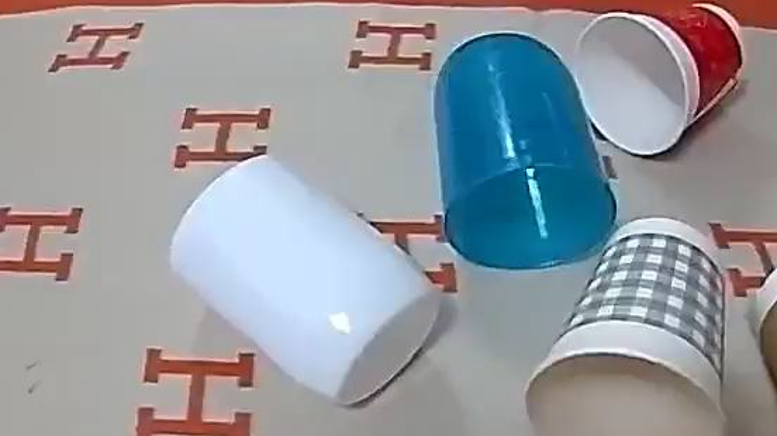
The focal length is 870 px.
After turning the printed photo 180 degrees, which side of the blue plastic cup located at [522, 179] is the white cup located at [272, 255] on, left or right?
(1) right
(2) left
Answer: (1) right
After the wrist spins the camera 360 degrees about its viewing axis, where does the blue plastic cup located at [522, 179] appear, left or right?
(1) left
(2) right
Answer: (2) right
